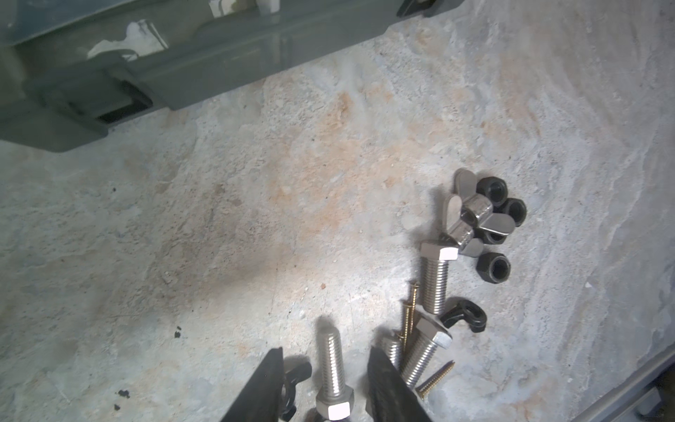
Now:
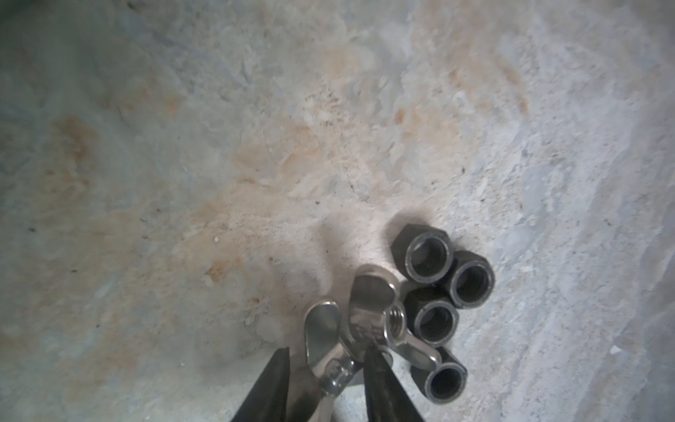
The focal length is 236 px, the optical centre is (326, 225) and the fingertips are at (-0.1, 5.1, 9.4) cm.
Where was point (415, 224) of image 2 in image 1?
[488, 177]
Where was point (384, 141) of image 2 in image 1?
[475, 134]
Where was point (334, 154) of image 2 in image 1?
[452, 135]
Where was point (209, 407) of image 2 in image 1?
[367, 263]
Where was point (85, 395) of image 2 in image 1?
[309, 237]
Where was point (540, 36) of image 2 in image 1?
[546, 102]
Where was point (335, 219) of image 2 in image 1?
[448, 168]
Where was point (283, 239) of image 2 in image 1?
[422, 172]
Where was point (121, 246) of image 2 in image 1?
[349, 158]
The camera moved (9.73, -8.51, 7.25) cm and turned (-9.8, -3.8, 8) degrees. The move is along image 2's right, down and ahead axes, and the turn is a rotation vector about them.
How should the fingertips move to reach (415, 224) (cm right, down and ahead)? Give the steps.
In image 1: (488, 177)
Lens distortion: small
Corrected for the turn = (488, 177) rotated by (9.8, 3.8, -8) degrees = (511, 103)
Parallax in y = 103 - 224 = -121 px
Pixels from centre = 103 - 225 = -122 px
Depth = (focal length * move down - pixels from centre * move ahead) / parallax = (236 * (-8.51) - (-122) * 7.25) / (-121) = (-2008.36 - (-884.5)) / (-121) = -1123.86 / (-121) = 9.3 cm
Right of the camera = (x - centre x) * depth / focal length = (415 - 326) * 9.3 / 236 = 3.5 cm
Down from the camera = (y - centre y) * depth / focal length = (224 - 225) * 9.3 / 236 = 0.0 cm
From the fingertips = (right, down, depth) - fingertips = (3.5, 0.0, 9.3) - (-0.1, 5.1, 9.4) = (3.6, -5.1, -0.1) cm
Would closing now pinch that exact spot? no
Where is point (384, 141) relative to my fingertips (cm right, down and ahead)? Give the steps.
In image 1: (475, 134)
Lens distortion: small
Corrected for the turn = (475, 134) rotated by (9.8, 3.8, -8) degrees = (495, 53)
Parallax in x = 495 - 384 = 111 px
Pixels from centre = 495 - 326 = 169 px
Depth = (focal length * move right - pixels from centre * move ahead) / parallax = (236 * 9.73 - 169 * 7.25) / 111 = (2296.28 - 1225.25) / 111 = 1071.03 / 111 = 9.6 cm
Right of the camera ~ 2.4 cm
Down from the camera ~ -3.2 cm
From the fingertips = (right, down, depth) - fingertips = (2.4, -3.2, 9.6) - (-0.1, 5.1, 9.4) = (2.5, -8.3, 0.2) cm
Would closing now pinch that exact spot? no
